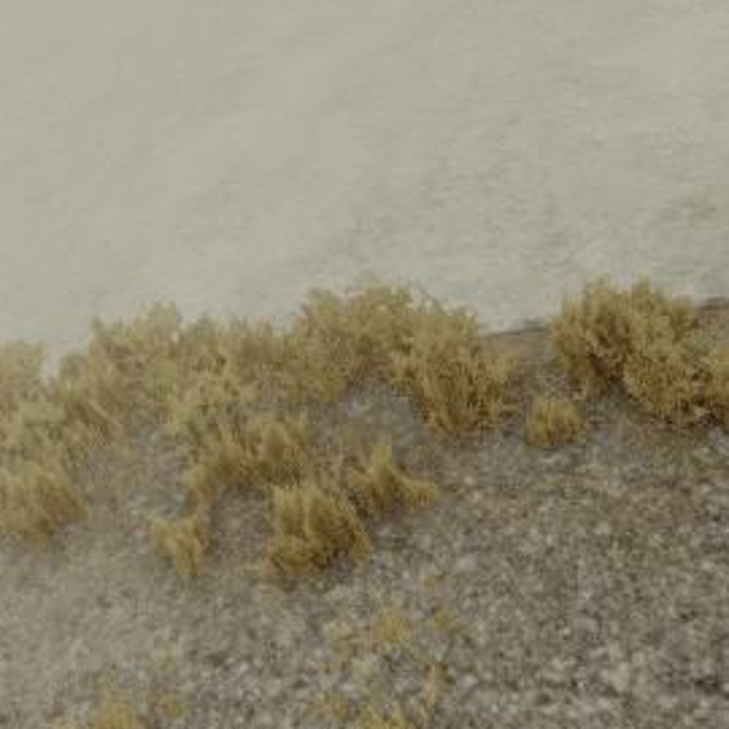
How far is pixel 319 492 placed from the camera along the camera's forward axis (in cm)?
425

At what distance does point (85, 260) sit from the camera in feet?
30.1

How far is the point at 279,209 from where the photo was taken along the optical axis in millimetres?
8927

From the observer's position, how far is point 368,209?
8.43 meters

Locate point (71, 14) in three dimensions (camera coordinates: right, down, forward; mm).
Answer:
(-7883, -9443, 21495)

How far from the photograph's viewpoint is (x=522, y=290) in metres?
6.69

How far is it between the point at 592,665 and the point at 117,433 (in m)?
3.12

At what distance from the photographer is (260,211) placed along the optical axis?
8988 millimetres

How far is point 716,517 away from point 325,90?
867cm

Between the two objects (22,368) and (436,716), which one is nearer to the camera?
(436,716)

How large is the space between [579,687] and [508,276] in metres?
3.75

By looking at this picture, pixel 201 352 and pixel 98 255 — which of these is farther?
pixel 98 255

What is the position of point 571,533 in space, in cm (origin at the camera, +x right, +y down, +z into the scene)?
(90, 74, 427)

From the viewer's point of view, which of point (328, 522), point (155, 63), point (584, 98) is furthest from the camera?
point (155, 63)

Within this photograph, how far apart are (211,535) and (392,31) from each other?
9992 millimetres

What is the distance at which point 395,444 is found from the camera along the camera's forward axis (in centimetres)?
496

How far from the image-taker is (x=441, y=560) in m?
4.29

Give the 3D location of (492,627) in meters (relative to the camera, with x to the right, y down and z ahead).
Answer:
(0.50, 1.09, 3.97)

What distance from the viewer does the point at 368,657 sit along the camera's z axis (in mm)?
3968

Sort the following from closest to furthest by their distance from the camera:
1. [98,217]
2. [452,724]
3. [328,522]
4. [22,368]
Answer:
1. [452,724]
2. [328,522]
3. [22,368]
4. [98,217]

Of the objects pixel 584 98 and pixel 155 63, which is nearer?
pixel 584 98

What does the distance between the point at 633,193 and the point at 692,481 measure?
147 inches

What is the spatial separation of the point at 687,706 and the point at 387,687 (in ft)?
3.66
